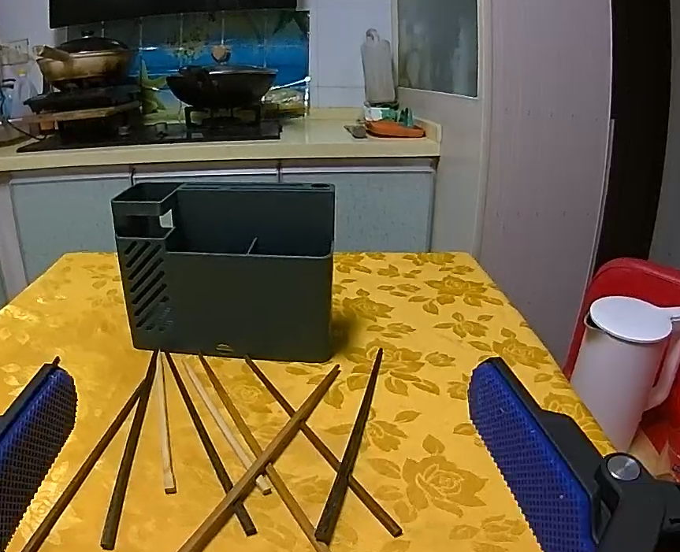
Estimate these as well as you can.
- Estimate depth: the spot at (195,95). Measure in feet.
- 4 feet
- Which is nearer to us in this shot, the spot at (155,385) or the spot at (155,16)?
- the spot at (155,385)
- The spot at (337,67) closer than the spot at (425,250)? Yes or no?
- no
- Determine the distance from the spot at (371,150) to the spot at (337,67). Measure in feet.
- 2 feet
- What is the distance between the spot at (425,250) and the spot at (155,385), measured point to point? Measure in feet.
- 3 feet
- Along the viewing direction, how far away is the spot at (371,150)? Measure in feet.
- 4 feet
